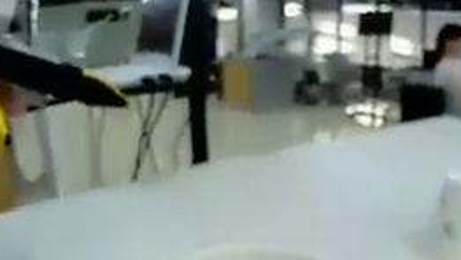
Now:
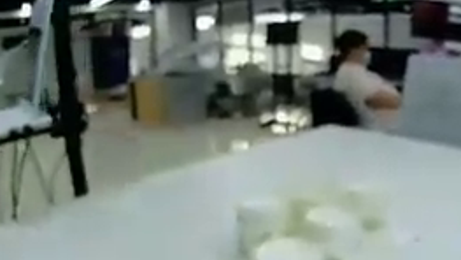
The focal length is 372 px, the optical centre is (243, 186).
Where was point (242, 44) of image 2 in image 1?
[331, 33]
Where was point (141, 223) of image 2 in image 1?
[295, 195]
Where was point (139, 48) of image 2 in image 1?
[226, 30]
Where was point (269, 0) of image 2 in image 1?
out of view
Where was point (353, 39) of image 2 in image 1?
[454, 34]
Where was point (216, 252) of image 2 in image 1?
[395, 232]
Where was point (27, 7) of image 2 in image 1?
out of view
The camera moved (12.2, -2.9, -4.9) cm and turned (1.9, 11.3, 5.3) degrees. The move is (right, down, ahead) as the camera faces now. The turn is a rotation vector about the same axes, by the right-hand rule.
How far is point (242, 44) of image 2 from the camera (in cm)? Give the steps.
Same point in image 1: (331, 33)
Lens distortion: too large to triangulate
Depth by eye ≈ 557.6 cm
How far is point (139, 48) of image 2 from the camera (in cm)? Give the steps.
Same point in image 1: (226, 30)
Lens distortion: too large to triangulate
Depth by eye ≈ 555.9 cm
